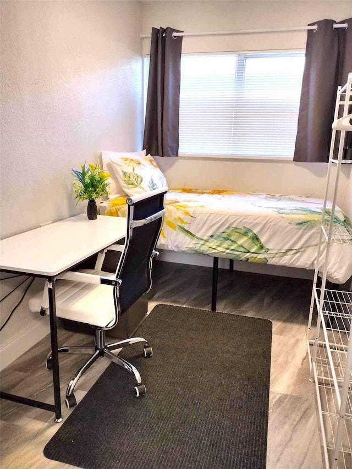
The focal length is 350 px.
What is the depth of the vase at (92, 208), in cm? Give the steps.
Opposite edges: (92, 199), (92, 220)
Actual size ≈ 14.7 cm
Size in the image = 220 − 199 = 21 px
Distance = focal length × actual size ÷ size in the image = 350 × 14.7 ÷ 21 = 245.0 cm
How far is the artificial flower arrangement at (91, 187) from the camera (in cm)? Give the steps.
Opposite edges: (90, 163), (90, 220)
Actual size ≈ 39.4 cm
Size in the image = 220 − 163 = 57 px
Distance = focal length × actual size ÷ size in the image = 350 × 39.4 ÷ 57 = 241.9 cm
